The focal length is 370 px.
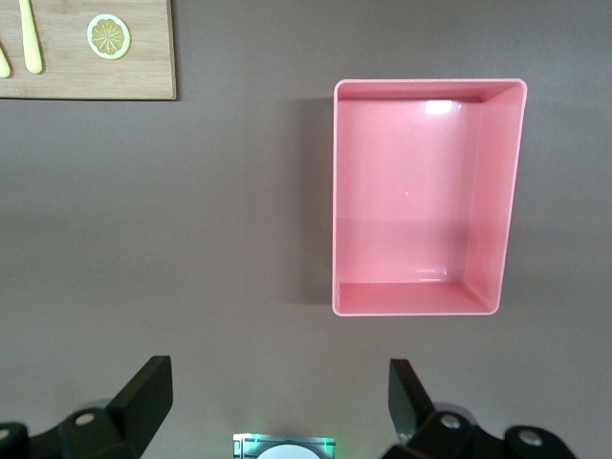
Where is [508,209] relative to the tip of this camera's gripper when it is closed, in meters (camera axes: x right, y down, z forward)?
(0.281, -0.088, 0.334)

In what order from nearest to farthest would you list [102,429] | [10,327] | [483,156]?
[102,429] → [483,156] → [10,327]

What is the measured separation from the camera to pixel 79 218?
0.603 metres

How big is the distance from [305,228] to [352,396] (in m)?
0.333

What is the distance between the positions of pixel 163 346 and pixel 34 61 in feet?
1.606

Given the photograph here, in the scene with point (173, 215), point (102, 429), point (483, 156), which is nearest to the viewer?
point (102, 429)

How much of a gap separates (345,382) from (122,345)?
1.340 ft

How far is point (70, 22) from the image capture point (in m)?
0.523

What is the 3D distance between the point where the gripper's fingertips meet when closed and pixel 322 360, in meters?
0.532

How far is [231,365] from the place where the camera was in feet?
2.194

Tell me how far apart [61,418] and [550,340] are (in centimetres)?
91.6

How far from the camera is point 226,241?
612 millimetres

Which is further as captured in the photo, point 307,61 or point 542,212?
point 542,212

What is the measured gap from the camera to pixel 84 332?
653 millimetres

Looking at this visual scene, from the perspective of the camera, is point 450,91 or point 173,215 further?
point 173,215

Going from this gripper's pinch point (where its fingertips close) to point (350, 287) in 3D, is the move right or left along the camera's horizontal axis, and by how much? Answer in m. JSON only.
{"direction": "right", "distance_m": 0.080}

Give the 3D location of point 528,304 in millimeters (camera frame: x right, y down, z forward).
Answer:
(381, 127, 636)

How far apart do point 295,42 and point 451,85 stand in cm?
23.1

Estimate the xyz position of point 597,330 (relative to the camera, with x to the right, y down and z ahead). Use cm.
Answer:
(51.0, 17.5, 64.7)

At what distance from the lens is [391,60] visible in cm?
54.3

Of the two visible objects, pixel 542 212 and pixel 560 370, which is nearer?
pixel 542 212

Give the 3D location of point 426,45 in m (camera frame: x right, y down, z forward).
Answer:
(0.173, -0.272, 0.538)

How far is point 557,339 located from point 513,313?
101 millimetres

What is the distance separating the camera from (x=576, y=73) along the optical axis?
54.5 centimetres

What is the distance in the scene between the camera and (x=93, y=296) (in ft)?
2.087

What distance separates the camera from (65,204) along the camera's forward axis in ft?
1.958

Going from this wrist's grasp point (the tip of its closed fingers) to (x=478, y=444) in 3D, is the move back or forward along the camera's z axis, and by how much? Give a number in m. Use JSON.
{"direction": "back", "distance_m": 0.064}
